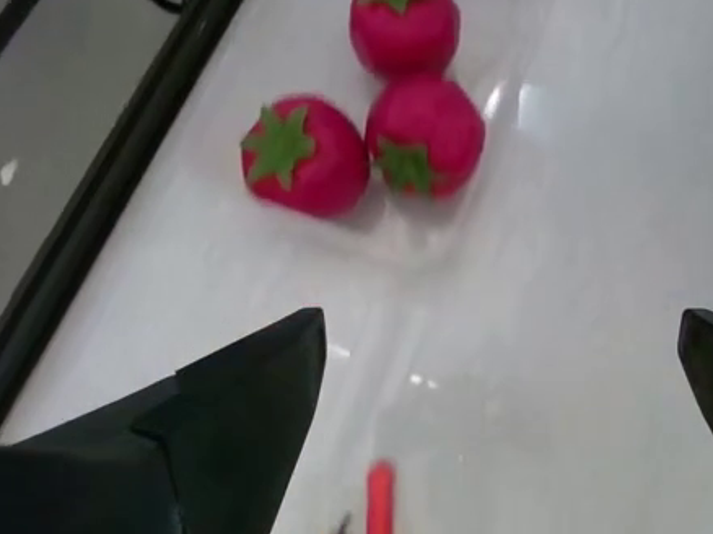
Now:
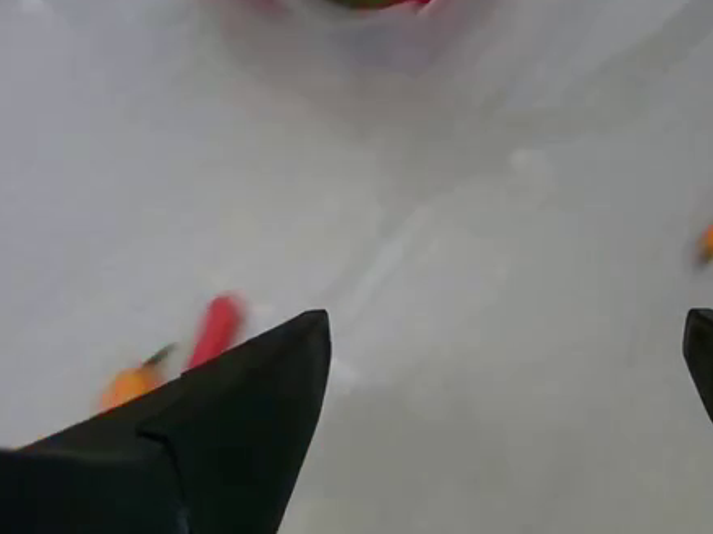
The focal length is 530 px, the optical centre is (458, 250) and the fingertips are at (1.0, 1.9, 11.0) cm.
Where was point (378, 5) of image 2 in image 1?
[422, 189]
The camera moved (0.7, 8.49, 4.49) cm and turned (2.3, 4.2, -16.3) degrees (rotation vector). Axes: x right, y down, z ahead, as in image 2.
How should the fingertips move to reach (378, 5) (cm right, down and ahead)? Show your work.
In image 1: (422, 189)
Lens distortion: small
Corrected for the turn = (422, 189) rotated by (-2.3, -4.2, 16.3) degrees = (399, 197)
Parallax in y = 197 - 5 = 192 px
Pixels from centre = 197 - 250 = -53 px
Depth = (focal length * move down - pixels from centre * move ahead) / parallax = (530 * 8.49 - (-53) * 4.49) / 192 = (4499.7 - (-237.97)) / 192 = 4737.67 / 192 = 24.7 cm
Right of the camera = (x - centre x) * depth / focal length = (378 - 458) * 24.7 / 530 = -3.7 cm
Down from the camera = (y - centre y) * depth / focal length = (5 - 250) * 24.7 / 530 = -11.4 cm
From the fingertips = (right, down, depth) - fingertips = (-3.7, -11.4, 24.7) - (1.0, 1.9, 11.0) = (-4.7, -13.3, 13.7) cm
Between the fingers? no
